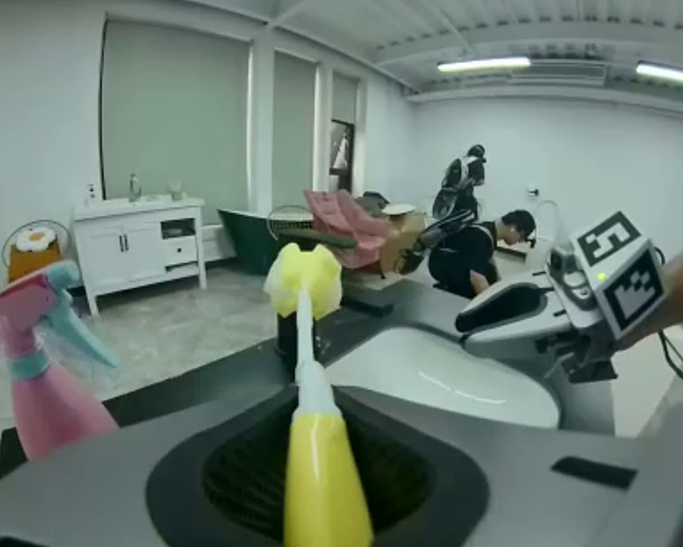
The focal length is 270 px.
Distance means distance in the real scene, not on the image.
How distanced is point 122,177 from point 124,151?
25.1cm

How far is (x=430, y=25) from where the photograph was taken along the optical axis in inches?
95.53

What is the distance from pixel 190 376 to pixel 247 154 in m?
3.032

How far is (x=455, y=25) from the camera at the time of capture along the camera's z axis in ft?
7.672

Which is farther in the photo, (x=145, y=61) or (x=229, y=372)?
(x=145, y=61)

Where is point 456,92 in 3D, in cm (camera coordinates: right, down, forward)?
(195.4, -291.0, 374.3)

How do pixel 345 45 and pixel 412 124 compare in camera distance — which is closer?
pixel 345 45

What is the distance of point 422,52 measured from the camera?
2812 millimetres

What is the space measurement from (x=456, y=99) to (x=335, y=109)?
2.265 meters

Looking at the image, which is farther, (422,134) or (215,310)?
(422,134)

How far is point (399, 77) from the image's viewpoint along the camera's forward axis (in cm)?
379.5

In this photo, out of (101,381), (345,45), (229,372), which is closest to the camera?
(229,372)

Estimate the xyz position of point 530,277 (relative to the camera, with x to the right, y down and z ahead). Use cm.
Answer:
(19.9, 0.7, 25.9)

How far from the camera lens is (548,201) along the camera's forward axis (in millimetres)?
3541

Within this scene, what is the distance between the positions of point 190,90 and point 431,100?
4.114 m

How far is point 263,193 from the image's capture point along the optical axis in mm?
2948

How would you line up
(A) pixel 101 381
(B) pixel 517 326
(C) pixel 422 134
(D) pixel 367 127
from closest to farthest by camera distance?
(B) pixel 517 326
(A) pixel 101 381
(D) pixel 367 127
(C) pixel 422 134

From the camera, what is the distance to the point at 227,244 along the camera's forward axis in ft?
9.177

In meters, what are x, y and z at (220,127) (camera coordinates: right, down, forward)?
(-1.263, -1.563, 2.456)

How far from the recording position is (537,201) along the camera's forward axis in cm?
371.4

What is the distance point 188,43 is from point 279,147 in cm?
156.6

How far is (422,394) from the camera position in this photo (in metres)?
0.382

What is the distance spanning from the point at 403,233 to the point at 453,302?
2.481 meters
